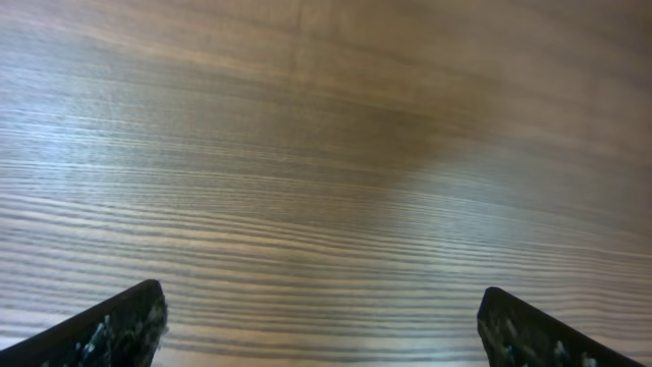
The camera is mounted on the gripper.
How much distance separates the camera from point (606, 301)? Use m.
0.398 metres
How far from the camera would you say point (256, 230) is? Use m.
0.282 metres
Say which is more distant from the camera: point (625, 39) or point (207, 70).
Point (625, 39)
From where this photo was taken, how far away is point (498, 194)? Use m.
0.359 metres
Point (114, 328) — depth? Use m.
0.073 metres
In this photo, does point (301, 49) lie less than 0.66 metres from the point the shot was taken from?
Yes
